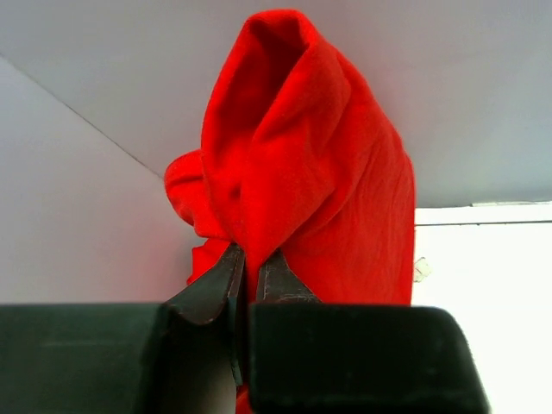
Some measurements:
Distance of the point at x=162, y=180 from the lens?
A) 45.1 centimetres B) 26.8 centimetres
A
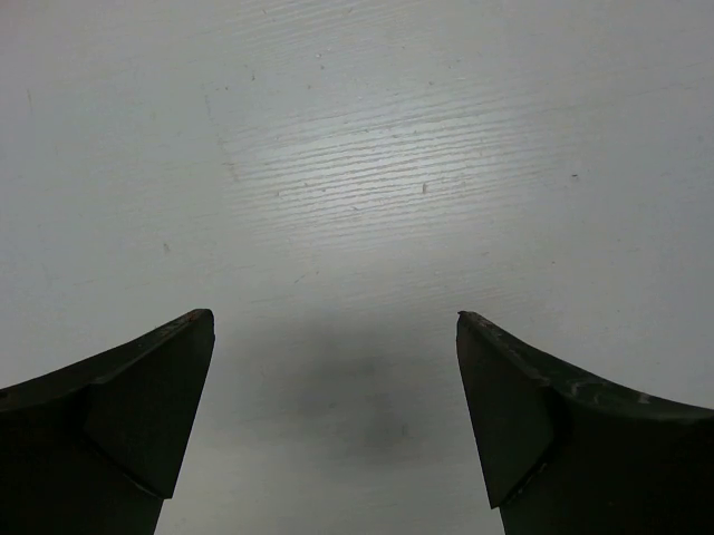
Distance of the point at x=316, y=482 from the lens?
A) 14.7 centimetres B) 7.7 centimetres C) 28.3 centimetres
C
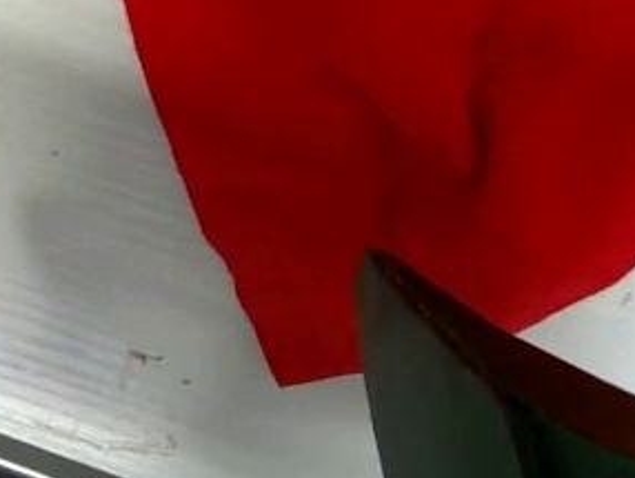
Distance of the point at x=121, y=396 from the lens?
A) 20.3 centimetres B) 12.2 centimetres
A
